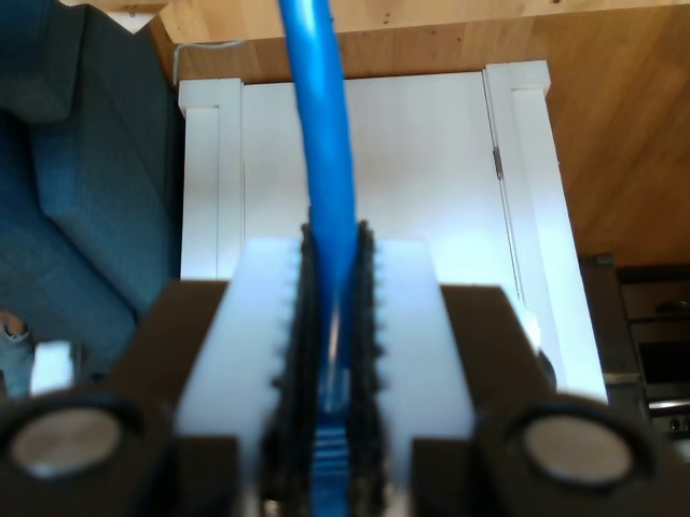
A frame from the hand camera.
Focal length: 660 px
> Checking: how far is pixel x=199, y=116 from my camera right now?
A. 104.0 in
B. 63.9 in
B. 63.9 in
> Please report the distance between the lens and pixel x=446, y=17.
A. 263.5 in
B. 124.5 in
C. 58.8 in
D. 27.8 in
D. 27.8 in
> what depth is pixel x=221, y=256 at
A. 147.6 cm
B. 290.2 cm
A. 147.6 cm
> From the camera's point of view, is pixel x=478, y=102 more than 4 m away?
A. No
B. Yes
A. No
